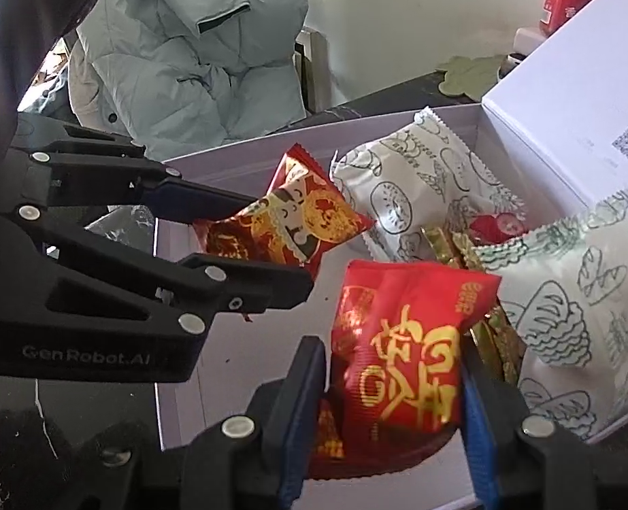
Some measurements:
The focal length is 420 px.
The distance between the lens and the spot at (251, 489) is 2.6 in.
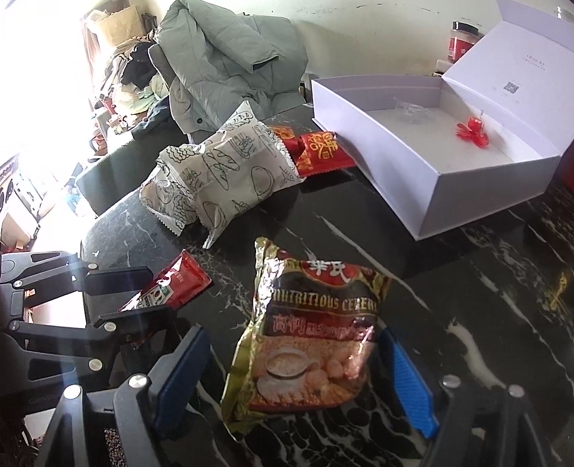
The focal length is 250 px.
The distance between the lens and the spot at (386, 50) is 21.1 in.
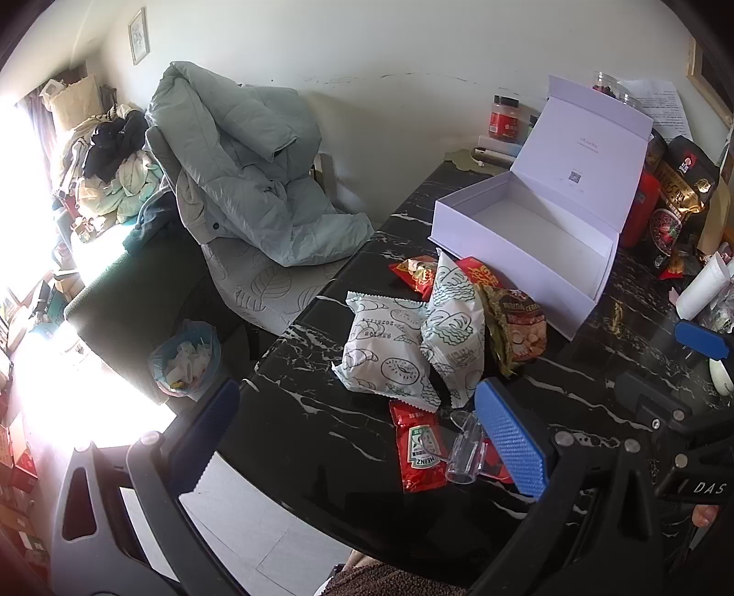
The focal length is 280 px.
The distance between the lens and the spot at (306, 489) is 6.7 in.
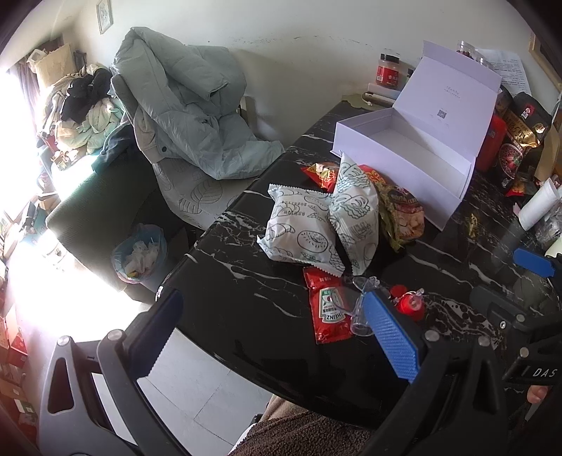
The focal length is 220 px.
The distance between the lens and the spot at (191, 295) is 7.8 in.
